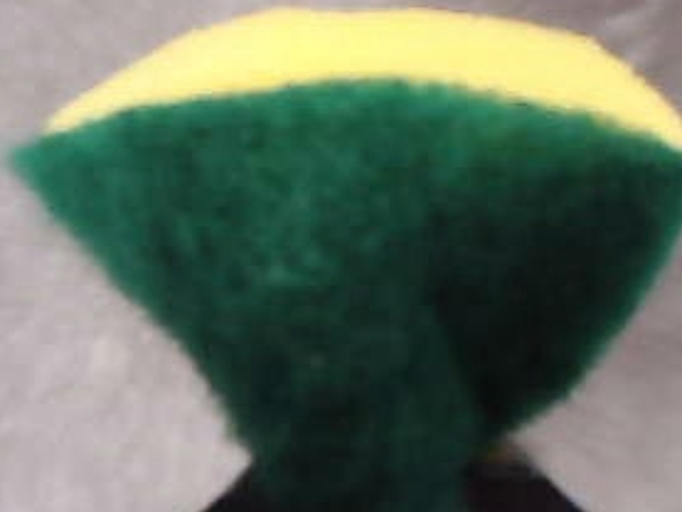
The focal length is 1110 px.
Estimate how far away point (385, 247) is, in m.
0.091
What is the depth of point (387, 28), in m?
0.110
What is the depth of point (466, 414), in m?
0.097
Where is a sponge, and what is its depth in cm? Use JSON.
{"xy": [395, 222], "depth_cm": 9.1}
